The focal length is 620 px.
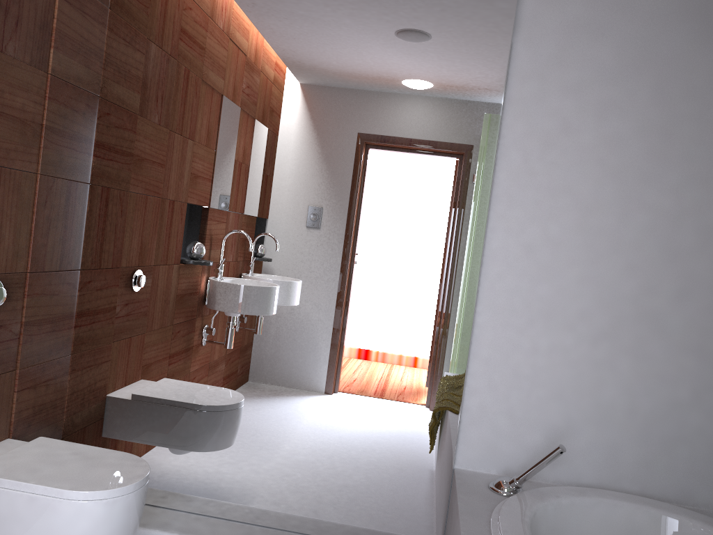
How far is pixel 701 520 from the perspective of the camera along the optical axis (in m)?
1.87

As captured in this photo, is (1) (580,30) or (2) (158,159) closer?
(1) (580,30)

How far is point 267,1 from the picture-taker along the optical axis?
2164mm

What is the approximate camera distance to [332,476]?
2.18 metres

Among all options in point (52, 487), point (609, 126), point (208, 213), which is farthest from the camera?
point (208, 213)

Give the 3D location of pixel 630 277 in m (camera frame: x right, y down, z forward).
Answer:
(0.91, 0.03, 2.06)

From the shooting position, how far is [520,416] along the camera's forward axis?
2.12 m

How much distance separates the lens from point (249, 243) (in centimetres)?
219

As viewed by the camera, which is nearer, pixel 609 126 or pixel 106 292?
pixel 609 126

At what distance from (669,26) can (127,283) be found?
206 centimetres

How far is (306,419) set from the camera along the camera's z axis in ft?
7.17

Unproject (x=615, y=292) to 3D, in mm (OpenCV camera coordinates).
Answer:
(866, 85, 2066)

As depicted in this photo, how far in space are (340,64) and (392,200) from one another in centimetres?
51

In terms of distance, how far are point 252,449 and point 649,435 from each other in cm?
136

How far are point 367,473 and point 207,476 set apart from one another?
0.58 meters

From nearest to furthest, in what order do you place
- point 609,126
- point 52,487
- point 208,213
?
point 52,487, point 609,126, point 208,213

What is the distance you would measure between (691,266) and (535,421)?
73cm

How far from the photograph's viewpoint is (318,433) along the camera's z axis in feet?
7.16

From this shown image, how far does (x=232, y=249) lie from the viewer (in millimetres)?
2203

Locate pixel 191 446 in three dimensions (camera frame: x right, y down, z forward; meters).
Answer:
(-0.60, 0.65, 2.24)

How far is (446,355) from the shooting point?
2.12 metres

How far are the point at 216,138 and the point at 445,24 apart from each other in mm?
884
